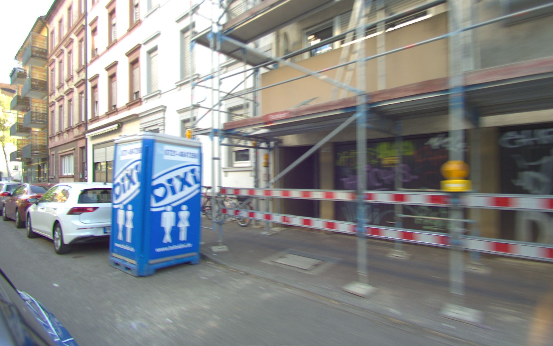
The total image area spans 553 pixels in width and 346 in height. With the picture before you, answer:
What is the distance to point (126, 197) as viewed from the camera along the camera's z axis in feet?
15.4

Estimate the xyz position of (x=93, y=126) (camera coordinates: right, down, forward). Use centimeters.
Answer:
(-1082, -265, 1736)

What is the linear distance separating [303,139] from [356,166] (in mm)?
1517

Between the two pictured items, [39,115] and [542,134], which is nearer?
[542,134]

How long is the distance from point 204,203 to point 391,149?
385 cm

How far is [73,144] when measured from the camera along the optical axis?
20072 millimetres

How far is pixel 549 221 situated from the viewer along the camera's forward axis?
4250 mm

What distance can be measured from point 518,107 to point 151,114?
12.0 meters

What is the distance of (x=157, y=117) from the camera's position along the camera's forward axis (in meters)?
11.9

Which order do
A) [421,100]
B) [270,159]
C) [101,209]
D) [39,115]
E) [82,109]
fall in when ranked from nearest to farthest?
[421,100]
[101,209]
[270,159]
[82,109]
[39,115]

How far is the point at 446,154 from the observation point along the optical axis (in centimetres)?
519

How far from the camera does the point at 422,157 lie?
544cm

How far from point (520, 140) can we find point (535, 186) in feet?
2.36

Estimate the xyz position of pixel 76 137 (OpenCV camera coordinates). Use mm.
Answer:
(-12950, -2232, 18986)

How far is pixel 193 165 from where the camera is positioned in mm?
5144

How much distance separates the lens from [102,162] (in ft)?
54.8

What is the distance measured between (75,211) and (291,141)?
4.97m

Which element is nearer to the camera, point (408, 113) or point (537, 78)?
point (537, 78)

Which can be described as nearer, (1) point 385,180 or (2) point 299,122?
(2) point 299,122

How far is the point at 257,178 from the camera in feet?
25.4

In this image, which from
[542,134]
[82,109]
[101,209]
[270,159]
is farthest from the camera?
[82,109]

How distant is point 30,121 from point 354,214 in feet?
95.0

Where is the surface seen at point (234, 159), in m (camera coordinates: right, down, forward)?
(-1.18, -0.39, 9.10)
